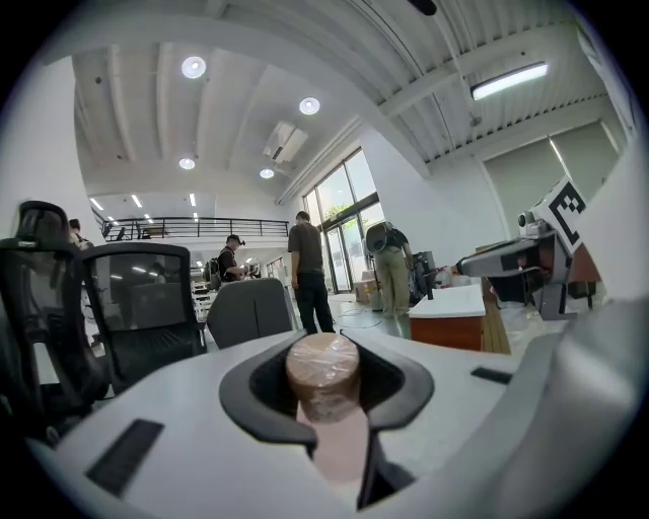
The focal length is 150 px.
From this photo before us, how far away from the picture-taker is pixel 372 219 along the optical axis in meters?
4.29

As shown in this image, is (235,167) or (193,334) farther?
(235,167)

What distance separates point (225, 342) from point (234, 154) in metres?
6.56

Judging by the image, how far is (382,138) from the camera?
10.773 feet

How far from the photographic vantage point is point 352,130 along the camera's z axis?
3.72 metres

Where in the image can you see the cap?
(322,373)

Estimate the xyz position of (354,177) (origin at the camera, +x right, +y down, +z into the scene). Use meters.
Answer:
(1.003, -2.570, 4.595)

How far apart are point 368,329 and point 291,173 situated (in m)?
6.41

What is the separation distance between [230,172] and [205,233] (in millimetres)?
2796

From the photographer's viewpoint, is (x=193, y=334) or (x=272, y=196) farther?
(x=272, y=196)

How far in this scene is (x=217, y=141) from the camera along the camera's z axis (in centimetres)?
392.5

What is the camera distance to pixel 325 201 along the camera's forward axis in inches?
226.67

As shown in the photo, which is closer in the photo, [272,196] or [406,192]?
[406,192]

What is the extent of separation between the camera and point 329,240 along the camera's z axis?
577.2 cm

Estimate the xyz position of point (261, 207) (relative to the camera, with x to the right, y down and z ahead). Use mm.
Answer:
(-2794, -2222, 6393)

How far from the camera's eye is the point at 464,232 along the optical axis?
90.63 inches

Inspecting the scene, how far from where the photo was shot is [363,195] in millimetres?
4393

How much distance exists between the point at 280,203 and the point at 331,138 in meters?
3.88
